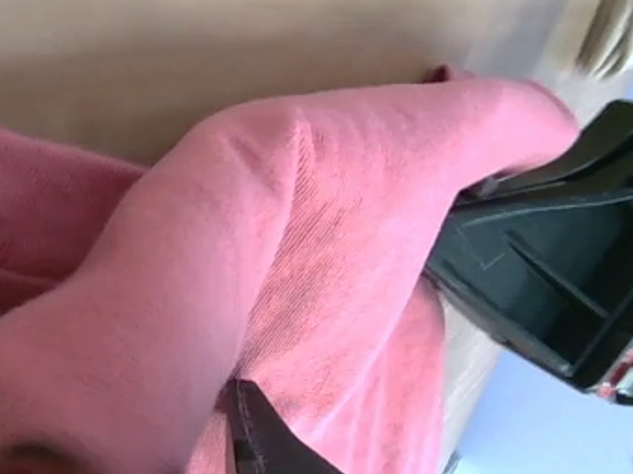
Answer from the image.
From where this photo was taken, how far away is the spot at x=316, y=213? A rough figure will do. Approx. 15cm
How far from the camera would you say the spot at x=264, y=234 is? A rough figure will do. Approx. 13cm
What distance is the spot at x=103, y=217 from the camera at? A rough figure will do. Approx. 12cm
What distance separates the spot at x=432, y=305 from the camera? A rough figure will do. Approx. 25cm
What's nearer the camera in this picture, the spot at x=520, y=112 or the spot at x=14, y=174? The spot at x=14, y=174
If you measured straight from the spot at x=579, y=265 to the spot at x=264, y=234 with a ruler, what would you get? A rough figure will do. Approx. 16cm
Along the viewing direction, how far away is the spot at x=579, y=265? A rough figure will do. Approx. 26cm
